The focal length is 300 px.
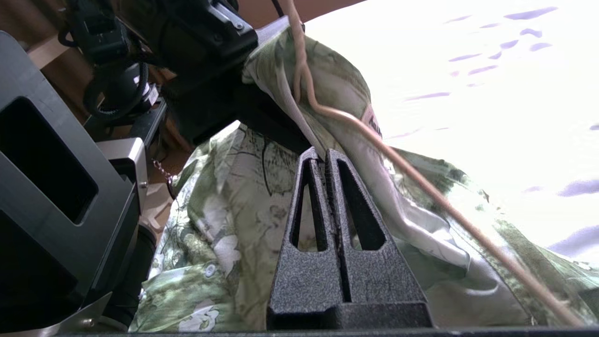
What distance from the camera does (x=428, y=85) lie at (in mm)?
396

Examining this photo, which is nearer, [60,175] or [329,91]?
[329,91]

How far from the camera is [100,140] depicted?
564mm

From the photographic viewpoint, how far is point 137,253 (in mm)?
492

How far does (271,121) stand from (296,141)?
0.066 ft

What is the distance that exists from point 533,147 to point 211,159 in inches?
15.15

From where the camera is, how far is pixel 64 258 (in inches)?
12.85

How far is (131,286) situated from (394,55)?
548 mm

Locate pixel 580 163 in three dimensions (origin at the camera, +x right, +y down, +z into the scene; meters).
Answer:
(0.236, -0.005, 0.252)

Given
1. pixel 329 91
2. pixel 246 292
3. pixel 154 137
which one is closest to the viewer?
pixel 329 91

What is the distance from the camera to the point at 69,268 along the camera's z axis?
331mm

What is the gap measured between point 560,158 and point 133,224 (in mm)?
536

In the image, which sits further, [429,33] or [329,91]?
[429,33]

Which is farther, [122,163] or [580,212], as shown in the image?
[122,163]

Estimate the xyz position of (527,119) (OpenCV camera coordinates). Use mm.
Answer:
(233, -52, 307)

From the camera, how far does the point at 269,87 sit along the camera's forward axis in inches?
6.39

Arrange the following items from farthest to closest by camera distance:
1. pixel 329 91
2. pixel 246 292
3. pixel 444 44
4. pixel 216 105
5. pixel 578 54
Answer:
pixel 444 44, pixel 578 54, pixel 246 292, pixel 216 105, pixel 329 91

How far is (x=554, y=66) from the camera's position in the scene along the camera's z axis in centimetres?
34.4

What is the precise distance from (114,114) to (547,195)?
0.695 meters

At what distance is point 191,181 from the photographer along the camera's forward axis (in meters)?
0.446

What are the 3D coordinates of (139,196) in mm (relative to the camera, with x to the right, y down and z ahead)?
(-263, 44, 491)

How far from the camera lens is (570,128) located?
28.0 centimetres

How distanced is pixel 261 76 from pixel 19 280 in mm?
353
